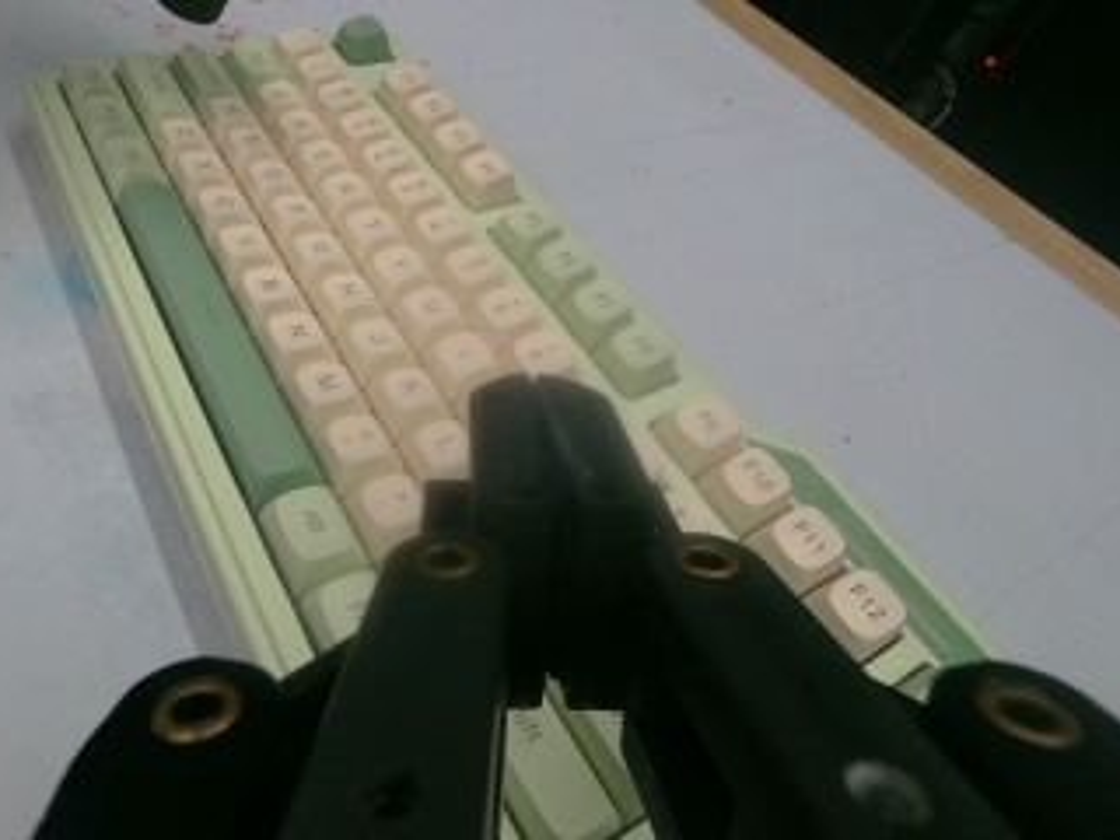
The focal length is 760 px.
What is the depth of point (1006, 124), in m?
1.65
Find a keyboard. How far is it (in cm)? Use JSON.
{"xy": [341, 271], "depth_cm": 21.9}
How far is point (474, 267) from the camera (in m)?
0.22
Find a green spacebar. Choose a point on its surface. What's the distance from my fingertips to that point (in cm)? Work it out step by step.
Where the fingertips would meet: pixel (531, 464), depth ≈ 11.2 cm
Green spacebar: pixel (267, 456), depth ≈ 17.5 cm
Ahead = object depth - fingertip depth = 17.5 - 11.2 = 6.3 cm
Right of the fingertips ≈ -5.6 cm
Down from the fingertips ≈ 0.2 cm
Distance = √(ahead² + right² + down²) = √(6.3² + (-5.6)² + 0.2²) = 8.4 cm
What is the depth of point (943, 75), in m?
1.63
